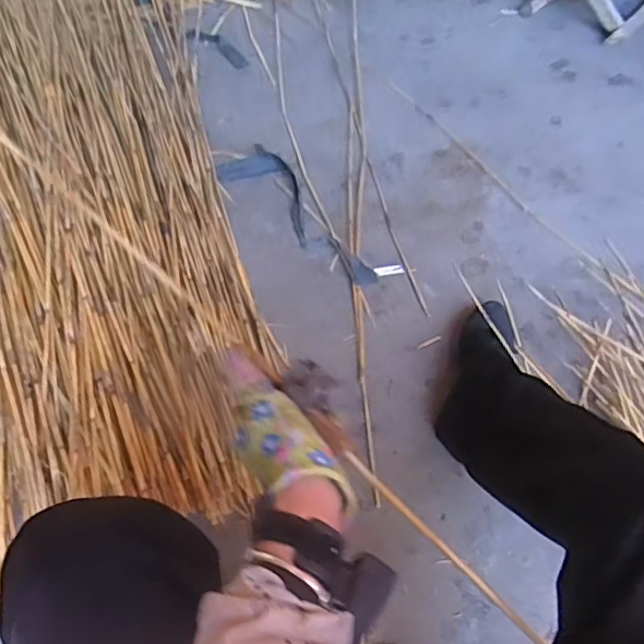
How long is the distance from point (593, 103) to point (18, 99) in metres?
1.133

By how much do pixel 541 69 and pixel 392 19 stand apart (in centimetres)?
34.8

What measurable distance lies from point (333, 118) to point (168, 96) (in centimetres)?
33.7

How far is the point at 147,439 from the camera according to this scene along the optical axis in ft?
2.645

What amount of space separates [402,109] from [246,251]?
47.6 cm

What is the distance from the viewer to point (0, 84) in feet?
4.311

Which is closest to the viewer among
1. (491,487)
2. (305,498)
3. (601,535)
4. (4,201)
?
(305,498)

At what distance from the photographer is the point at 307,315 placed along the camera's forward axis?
108.1cm

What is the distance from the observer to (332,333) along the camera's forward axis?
3.438ft

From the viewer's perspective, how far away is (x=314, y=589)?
33.6cm

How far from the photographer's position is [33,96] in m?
1.307

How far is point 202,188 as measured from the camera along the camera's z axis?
3.941 ft

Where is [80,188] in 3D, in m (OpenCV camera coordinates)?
(-0.421, -0.218, 1.130)

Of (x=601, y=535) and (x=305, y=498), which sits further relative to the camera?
(x=601, y=535)

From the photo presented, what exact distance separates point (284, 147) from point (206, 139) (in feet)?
0.500

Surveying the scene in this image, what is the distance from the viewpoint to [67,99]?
131.8 cm

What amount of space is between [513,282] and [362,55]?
669mm

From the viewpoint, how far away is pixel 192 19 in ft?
5.127

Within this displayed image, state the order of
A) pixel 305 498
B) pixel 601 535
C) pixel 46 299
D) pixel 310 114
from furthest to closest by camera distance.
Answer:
pixel 310 114 > pixel 46 299 > pixel 601 535 > pixel 305 498

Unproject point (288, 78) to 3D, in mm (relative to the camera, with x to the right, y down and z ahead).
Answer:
(-75, -493, 1443)

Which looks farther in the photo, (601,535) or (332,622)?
(601,535)

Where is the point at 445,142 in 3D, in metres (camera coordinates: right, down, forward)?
(0.242, -0.336, 1.338)
